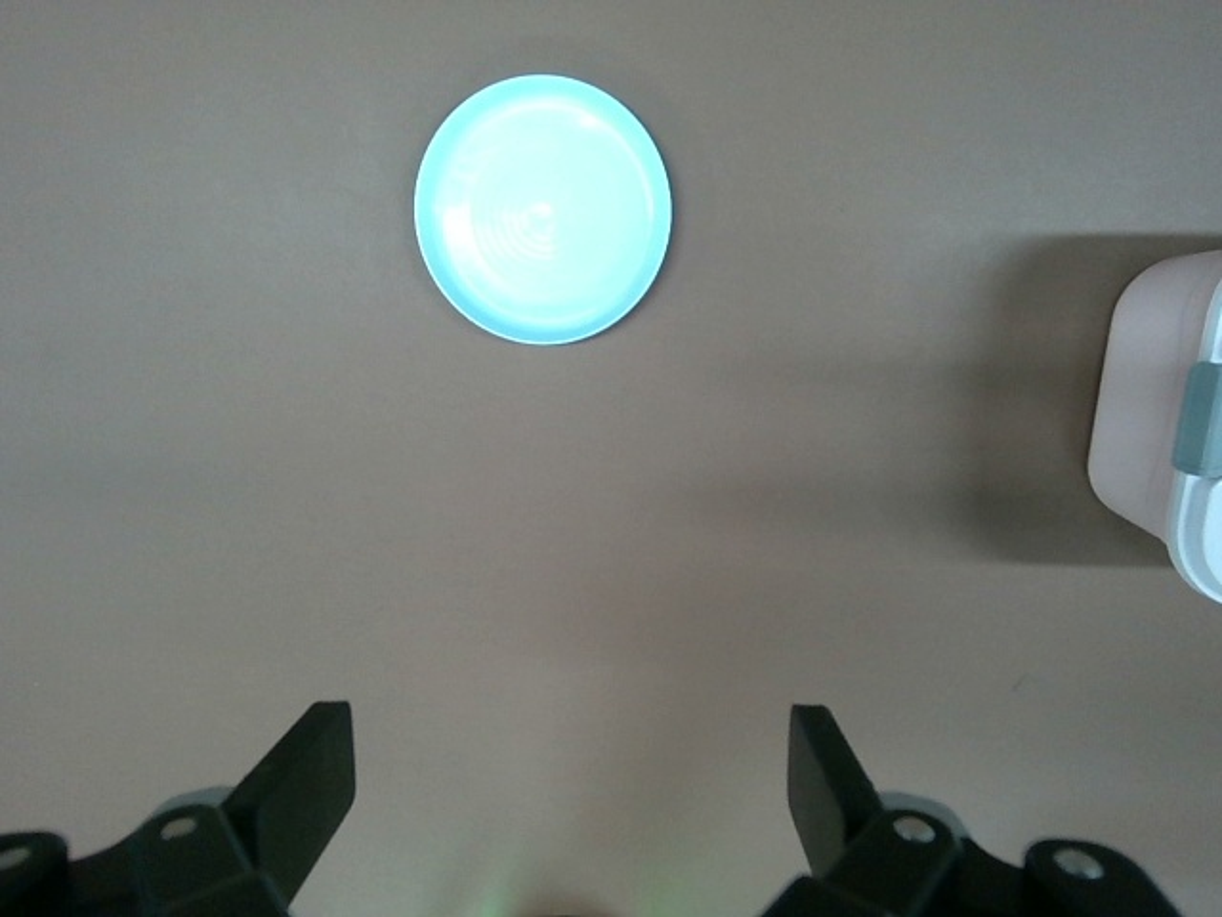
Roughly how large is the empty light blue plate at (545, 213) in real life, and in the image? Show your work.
Physical size ≈ 18.5 cm
Edge pixels: (491, 331), (595, 88)
Apparent size = √((595 − 491)² + (331 − 88)²) = 264 px
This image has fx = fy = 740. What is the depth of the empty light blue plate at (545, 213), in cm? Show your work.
Distance = focal length × physical size ÷ apparent size = 740 × 18.5 ÷ 264 = 51.9 cm
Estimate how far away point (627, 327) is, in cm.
56.6
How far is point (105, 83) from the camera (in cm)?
53.5
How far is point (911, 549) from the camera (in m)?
0.60
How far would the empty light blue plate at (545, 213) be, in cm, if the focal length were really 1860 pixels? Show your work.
Distance = focal length × physical size ÷ apparent size = 1860 × 18.5 ÷ 264 = 130.3 cm
